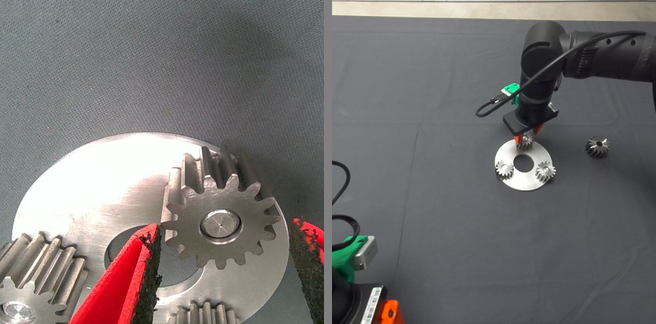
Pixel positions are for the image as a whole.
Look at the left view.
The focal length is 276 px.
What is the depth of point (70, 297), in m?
0.117
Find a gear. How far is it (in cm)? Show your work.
Location: (220, 220)
Edges: (164, 201), (279, 216)
Span in pixels = sqrt((279 - 164)**2 + (216 - 201)**2) = 116 px
Physical span ~ 4.0 cm
Distance = focal length * physical span / span in pixels = 276 * 4.0 / 116 = 9.5 cm
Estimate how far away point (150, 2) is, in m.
0.098
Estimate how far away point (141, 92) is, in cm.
11.1
